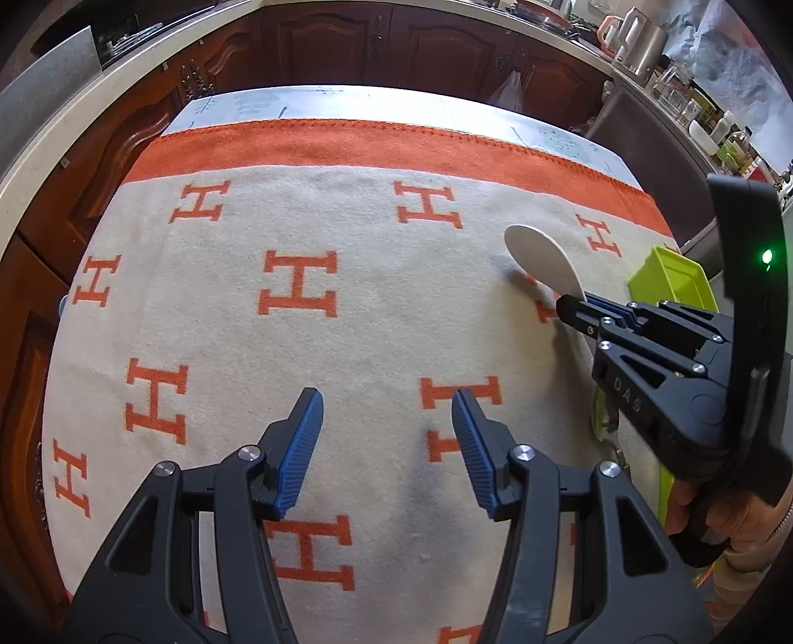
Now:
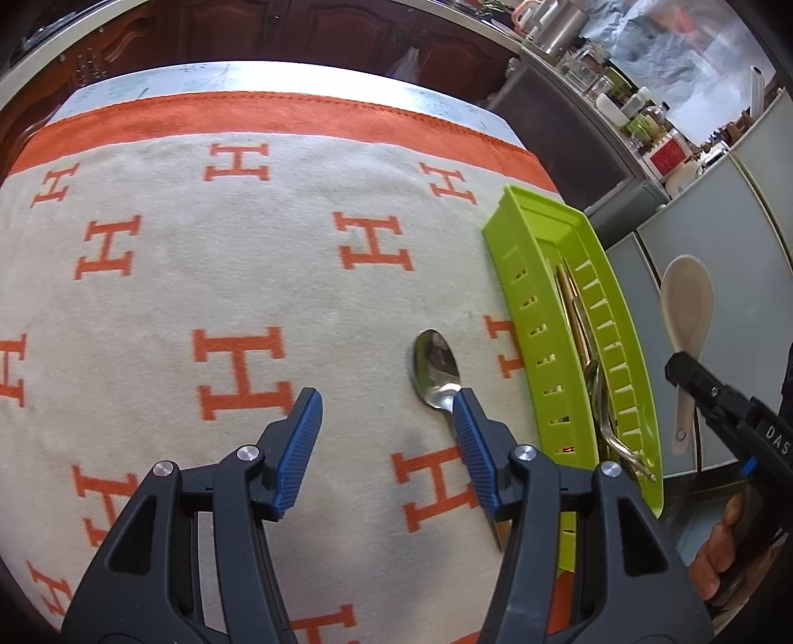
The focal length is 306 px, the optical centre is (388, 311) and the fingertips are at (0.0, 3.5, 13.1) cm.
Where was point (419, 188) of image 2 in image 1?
[581, 242]
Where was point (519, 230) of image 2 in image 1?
[664, 290]
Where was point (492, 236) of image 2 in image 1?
[638, 290]
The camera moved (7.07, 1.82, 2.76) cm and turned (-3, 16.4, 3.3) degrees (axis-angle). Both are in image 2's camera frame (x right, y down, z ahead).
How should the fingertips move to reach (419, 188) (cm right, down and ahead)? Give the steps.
In image 1: (581, 242)
Lens distortion: too large to triangulate
Depth by eye ≈ 23.1 cm
Right of the camera ≈ 2.5 cm
Down from the camera ≈ -9.9 cm
From the fingertips = (right, down, depth) − fingertips = (2.5, -9.9, 23.1) − (0.0, 3.5, 13.1) = (2.5, -13.4, 10.0) cm
Would the fingertips close on that exact spot? no
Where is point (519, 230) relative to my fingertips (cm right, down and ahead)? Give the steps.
In image 1: (664, 290)
Lens distortion: too large to triangulate
Depth by eye ≈ 19.5 cm
Right of the camera ≈ 9.2 cm
Down from the camera ≈ -5.7 cm
From the fingertips = (right, down, depth) − fingertips = (9.2, -5.7, 19.5) − (0.0, 3.5, 13.1) = (9.2, -9.2, 6.4) cm
Would the fingertips close on that exact spot? no
